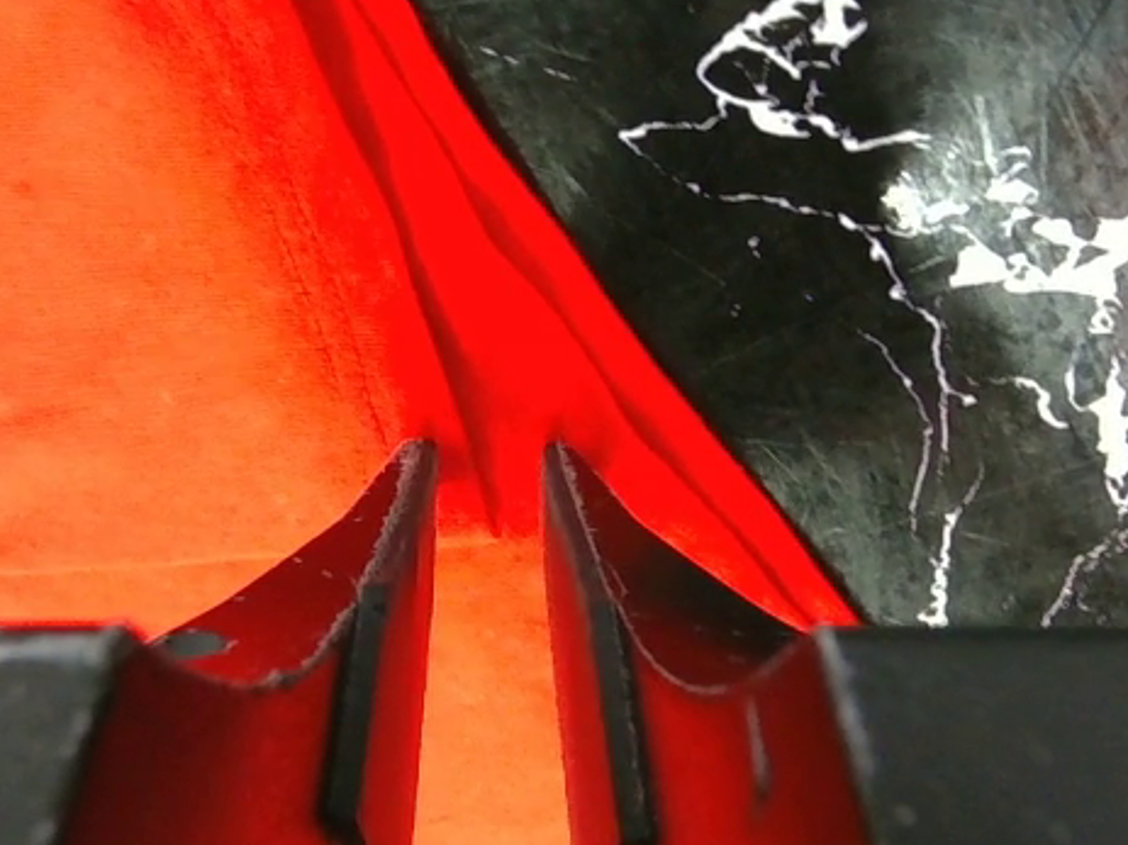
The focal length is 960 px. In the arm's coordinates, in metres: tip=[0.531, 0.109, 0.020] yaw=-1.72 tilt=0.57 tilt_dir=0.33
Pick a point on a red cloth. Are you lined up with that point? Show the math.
Red cloth: pixel (115, 217)
Spot straight below the gripper: (497, 450)
Error right in the image ~ -0.063 m
Error up in the image ~ 0.035 m
Image right, in the arm's axes = (cos(yaw), sin(yaw)) = (cos(-1.72), sin(-1.72)) = (-0.149, -0.989)
Image up, in the arm's axes = (-sin(yaw), cos(yaw)) = (0.989, -0.149)
Move = error right * image right + error up * image up = -0.063 * (-0.149, -0.989) + 0.035 * (0.989, -0.149) = (0.044, 0.057) m
Target = tip + move = (0.531, 0.109) + (0.044, 0.057) = (0.575, 0.166) m
Length of the move = sqrt(0.044**2 + 0.057**2) = 0.072 m
Lined up (within 0.02 m)? 0.072 >= 0.02, so no
